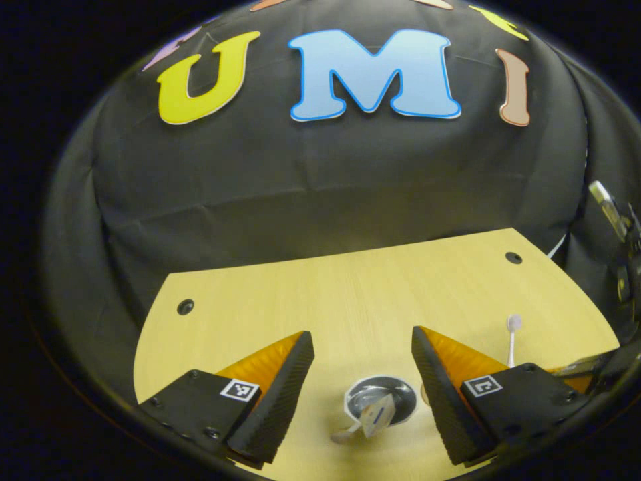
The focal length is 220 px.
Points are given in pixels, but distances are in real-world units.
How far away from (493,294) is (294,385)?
0.511 meters

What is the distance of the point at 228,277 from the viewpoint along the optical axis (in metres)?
0.568

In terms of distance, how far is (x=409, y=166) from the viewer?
1.623ft

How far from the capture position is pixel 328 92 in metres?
0.398

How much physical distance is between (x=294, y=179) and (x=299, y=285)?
306 millimetres

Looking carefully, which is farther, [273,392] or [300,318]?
[300,318]

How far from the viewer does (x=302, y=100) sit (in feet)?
1.358

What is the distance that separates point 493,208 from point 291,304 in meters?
0.729

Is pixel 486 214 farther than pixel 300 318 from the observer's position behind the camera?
Yes

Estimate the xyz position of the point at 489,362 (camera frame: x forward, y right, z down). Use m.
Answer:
(0.066, 0.084, 0.075)

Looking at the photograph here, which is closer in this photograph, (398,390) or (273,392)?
(273,392)

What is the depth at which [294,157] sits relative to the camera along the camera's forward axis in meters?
0.501

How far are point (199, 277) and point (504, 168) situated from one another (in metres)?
1.052

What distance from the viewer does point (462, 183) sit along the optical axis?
50.7 cm

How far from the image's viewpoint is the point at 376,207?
0.567 m

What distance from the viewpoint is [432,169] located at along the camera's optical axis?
1.616ft

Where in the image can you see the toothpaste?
[370, 421]

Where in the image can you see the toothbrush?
(513, 331)

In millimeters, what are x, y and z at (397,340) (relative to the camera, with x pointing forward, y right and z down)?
(337, 136, 215)
